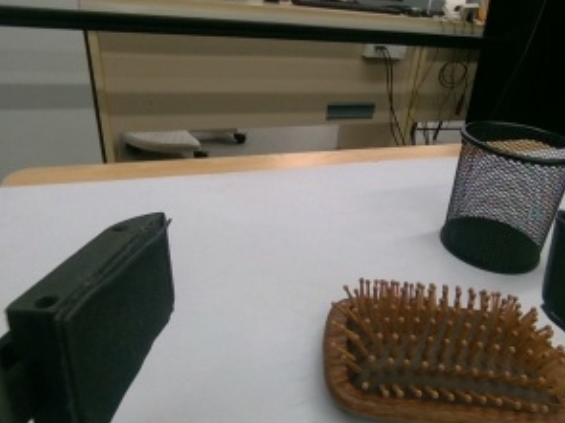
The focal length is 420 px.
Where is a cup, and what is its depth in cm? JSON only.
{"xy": [519, 159], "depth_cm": 28.5}
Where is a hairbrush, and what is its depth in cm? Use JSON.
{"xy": [439, 362], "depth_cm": 21.1}
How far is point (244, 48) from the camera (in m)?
1.377
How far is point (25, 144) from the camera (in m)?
1.228
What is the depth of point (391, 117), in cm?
170.9
